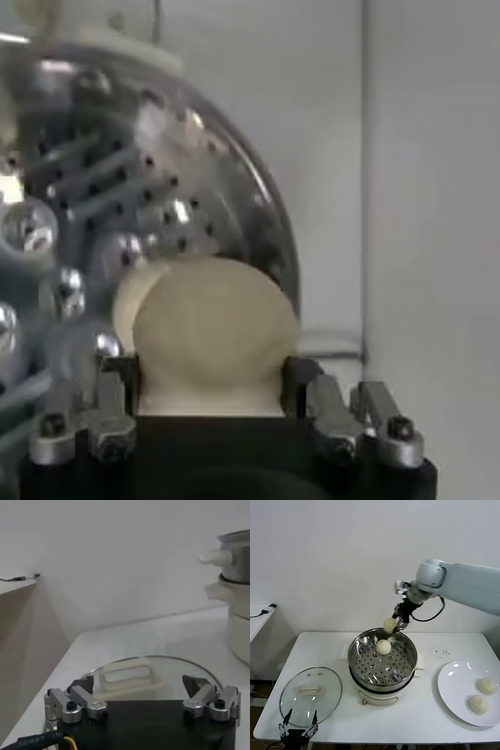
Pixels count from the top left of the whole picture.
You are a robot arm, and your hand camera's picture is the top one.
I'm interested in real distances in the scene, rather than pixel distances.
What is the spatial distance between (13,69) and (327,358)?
0.40 meters

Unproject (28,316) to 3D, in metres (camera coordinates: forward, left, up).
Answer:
(0.333, 0.148, -0.044)

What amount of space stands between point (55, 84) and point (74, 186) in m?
0.07

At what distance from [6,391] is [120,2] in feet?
1.48

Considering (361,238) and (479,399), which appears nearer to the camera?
(479,399)

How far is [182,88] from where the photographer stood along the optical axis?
33.8 cm

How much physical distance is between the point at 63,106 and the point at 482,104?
13.89 inches

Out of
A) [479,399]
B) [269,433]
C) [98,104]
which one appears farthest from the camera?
[479,399]

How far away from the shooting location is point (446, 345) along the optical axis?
0.46 meters

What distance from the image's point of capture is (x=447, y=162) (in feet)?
1.67

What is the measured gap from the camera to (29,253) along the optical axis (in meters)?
0.33

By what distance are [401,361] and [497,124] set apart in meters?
0.23

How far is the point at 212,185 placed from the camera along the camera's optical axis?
356 millimetres

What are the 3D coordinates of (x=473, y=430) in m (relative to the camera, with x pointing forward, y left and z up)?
(0.417, -0.165, -0.135)

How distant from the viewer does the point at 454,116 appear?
50.8 cm

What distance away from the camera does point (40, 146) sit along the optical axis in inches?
13.33

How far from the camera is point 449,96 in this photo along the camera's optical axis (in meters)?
0.52

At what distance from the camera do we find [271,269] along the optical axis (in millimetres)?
337

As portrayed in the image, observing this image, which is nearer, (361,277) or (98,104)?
(98,104)

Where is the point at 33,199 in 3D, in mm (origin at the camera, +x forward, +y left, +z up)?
(333, 145, 34)

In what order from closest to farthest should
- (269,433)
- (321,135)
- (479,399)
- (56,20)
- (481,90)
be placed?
(269,433) → (479,399) → (481,90) → (56,20) → (321,135)

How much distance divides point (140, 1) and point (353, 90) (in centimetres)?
27.5
